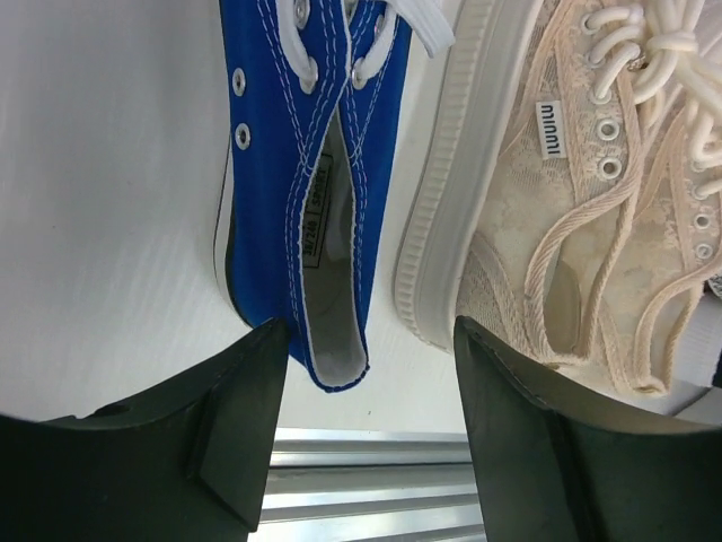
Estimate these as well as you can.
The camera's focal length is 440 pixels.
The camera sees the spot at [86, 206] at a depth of 17 centimeters.
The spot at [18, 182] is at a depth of 15 centimeters.
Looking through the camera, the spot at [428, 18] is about 14 centimeters away.
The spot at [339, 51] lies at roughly 11 centimeters from the camera.
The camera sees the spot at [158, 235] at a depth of 18 centimeters.
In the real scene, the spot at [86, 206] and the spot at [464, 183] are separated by 16 centimeters, point to point.
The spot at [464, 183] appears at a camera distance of 21 centimeters.
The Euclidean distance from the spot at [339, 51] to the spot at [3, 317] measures 16 centimeters.
